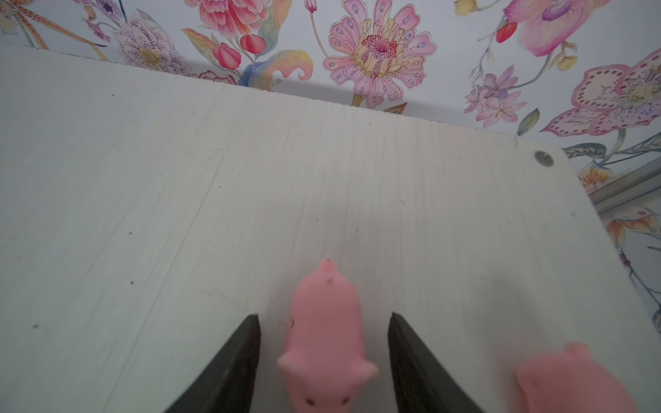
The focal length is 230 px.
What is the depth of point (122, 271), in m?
0.107
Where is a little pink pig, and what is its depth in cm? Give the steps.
Position in the image: (327, 369)
Opposite edges: (284, 350), (362, 329)
Span in the image = sqrt((362 - 284)^2 + (350 - 329)^2) = 81 px
True span: about 2.8 cm
Depth = focal length * true span / span in the image = 230 * 2.8 / 81 = 8.0 cm
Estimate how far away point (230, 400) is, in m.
0.068
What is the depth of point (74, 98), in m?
0.161
